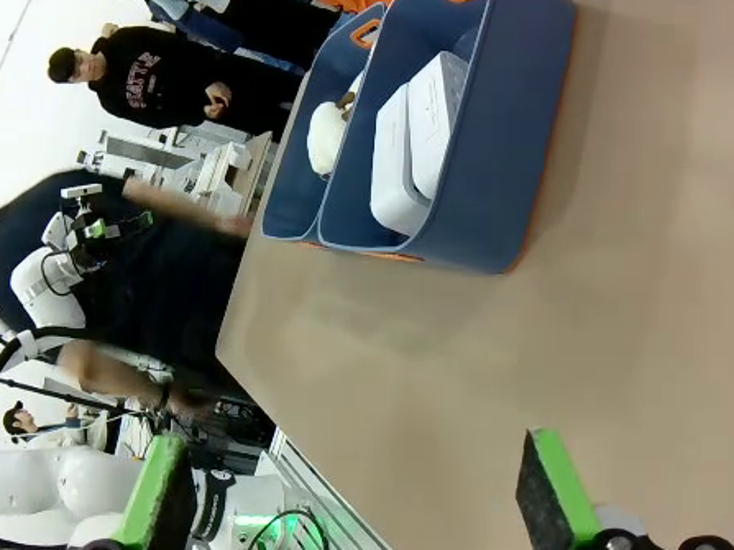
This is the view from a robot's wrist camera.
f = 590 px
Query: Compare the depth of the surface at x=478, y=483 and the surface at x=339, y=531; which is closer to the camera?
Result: the surface at x=478, y=483
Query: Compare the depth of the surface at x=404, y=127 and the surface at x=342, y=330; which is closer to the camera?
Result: the surface at x=404, y=127
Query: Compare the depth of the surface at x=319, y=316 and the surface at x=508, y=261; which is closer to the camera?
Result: the surface at x=508, y=261
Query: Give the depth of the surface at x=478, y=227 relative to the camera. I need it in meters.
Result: 0.418 m
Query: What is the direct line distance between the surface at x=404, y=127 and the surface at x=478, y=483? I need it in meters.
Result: 0.292 m
